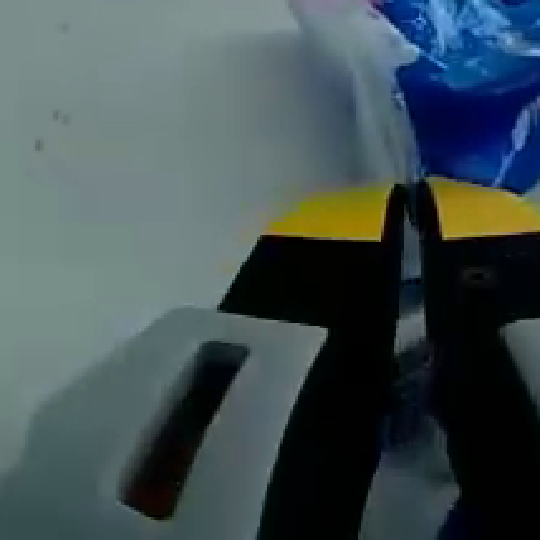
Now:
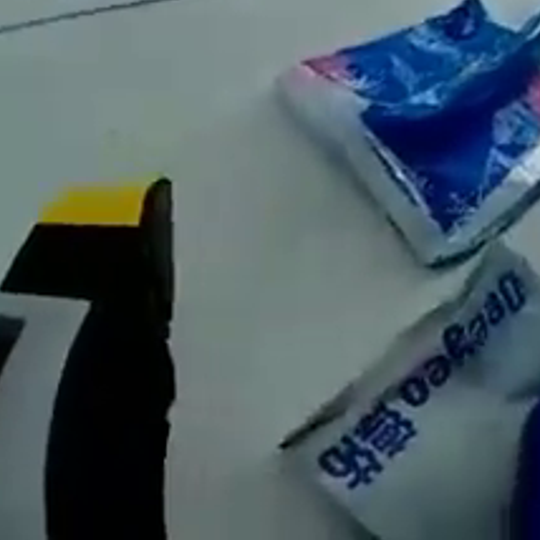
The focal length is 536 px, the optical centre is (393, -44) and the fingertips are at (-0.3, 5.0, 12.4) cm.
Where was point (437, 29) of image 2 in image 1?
out of view
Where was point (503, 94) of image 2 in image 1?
[539, 87]
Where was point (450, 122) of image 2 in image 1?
[471, 107]
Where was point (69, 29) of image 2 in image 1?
out of view
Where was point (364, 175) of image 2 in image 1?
[367, 143]
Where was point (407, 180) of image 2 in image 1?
[407, 159]
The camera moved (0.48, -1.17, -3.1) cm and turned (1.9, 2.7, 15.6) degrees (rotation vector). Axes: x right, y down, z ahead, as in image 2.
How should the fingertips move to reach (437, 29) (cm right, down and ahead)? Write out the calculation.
Match in image 1: out of view, so can't triangulate
Depth ≈ 27.6 cm
Right of the camera = (x - centre x) × depth / focal length = (437 - 393) × 27.6 / 536 = 2.3 cm
Down from the camera = (y - centre y) × depth / focal length = (29 - (-44)) × 27.6 / 536 = 3.8 cm
From the fingertips = (right, down, depth) - fingertips = (2.3, 3.8, 27.6) - (-0.3, 5.0, 12.4) = (2.6, -1.2, 15.2) cm
Between the fingers? no
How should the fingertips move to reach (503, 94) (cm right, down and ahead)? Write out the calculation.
Match in image 1: (539, 87)
Lens distortion: too large to triangulate
Depth ≈ 22.8 cm
Right of the camera ≈ 4.9 cm
Down from the camera ≈ 6.1 cm
From the fingertips = (right, down, depth) - fingertips = (4.9, 6.1, 22.8) - (-0.3, 5.0, 12.4) = (5.2, 1.1, 10.4) cm
Between the fingers? no
